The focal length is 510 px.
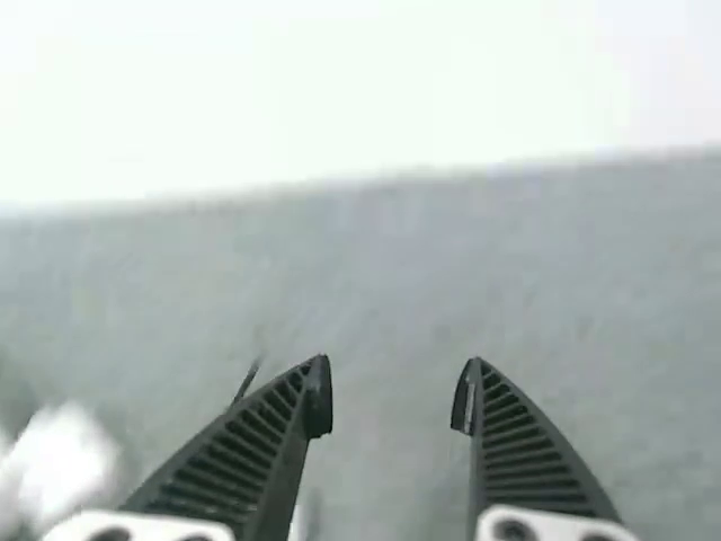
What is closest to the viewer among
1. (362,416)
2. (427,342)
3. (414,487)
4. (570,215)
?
(414,487)

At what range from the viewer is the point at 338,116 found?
1.462ft

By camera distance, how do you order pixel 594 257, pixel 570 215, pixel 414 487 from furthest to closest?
1. pixel 570 215
2. pixel 594 257
3. pixel 414 487

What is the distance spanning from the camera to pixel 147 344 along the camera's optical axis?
0.31 meters

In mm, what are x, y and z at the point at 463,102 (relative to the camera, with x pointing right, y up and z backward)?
(80, 148, -446)

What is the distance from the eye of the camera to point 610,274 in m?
0.35

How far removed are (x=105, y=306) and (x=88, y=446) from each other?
0.11 metres

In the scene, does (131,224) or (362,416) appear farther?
(131,224)

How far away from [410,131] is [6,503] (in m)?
0.38

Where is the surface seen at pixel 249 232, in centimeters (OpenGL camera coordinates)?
(-9.9, 3.1, -41.0)

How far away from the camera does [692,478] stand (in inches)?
9.24

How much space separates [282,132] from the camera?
17.68 inches

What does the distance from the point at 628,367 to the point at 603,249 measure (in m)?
0.12

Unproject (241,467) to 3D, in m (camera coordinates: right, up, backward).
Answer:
(-0.023, -0.034, -0.089)

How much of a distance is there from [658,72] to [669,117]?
0.150ft

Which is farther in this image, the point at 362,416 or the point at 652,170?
the point at 652,170

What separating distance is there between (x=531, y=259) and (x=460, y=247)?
52mm

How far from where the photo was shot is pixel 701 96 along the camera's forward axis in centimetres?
45.0

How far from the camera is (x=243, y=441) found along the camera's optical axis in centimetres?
9.5

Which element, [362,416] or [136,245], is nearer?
[362,416]

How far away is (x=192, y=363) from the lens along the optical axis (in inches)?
11.82

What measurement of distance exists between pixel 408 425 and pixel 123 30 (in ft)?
1.25

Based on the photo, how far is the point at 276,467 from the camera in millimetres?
90
